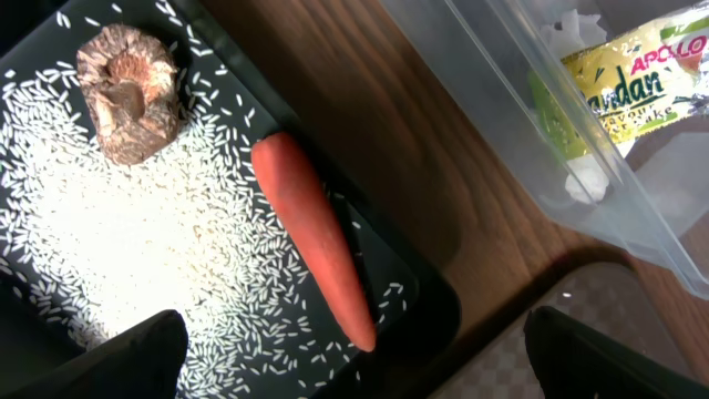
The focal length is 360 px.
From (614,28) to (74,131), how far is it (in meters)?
0.319

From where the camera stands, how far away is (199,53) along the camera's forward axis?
0.188 metres

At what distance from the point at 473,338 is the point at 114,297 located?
22.8 cm

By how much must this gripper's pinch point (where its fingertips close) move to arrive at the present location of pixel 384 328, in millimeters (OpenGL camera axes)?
(19, -50, -138)

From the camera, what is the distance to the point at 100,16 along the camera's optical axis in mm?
177

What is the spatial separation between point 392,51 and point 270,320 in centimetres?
17.6

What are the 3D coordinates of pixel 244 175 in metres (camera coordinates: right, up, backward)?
(-0.063, 0.014, -0.201)

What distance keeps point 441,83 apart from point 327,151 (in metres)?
0.084

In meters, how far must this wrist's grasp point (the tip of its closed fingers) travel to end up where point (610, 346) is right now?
0.057

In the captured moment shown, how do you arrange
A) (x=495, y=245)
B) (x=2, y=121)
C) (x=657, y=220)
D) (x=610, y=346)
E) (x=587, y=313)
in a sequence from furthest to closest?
(x=587, y=313) → (x=495, y=245) → (x=2, y=121) → (x=657, y=220) → (x=610, y=346)

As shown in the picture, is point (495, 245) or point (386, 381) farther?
point (495, 245)

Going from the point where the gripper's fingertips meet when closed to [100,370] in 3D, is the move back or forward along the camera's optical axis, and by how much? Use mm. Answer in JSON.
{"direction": "back", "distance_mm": 31}

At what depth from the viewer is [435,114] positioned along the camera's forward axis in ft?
0.723

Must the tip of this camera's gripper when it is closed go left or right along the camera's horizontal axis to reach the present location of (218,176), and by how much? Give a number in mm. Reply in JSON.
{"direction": "left", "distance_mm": 76}

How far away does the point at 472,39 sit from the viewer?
0.149 metres

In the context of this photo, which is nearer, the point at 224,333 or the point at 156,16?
the point at 156,16

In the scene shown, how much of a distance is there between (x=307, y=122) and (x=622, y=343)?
0.287 m

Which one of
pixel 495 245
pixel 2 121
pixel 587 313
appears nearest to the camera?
pixel 2 121

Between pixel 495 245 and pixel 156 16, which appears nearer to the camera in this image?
pixel 156 16

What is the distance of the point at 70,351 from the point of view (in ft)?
0.663

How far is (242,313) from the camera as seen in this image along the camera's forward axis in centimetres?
21.4

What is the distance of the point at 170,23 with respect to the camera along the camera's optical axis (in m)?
0.183

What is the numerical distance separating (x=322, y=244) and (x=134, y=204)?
0.344 ft

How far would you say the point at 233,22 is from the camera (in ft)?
0.630

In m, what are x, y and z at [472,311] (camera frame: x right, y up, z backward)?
(0.079, -0.077, -0.247)

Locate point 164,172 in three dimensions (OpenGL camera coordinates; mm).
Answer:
(-104, 15, -194)

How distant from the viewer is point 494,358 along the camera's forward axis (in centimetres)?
25.4
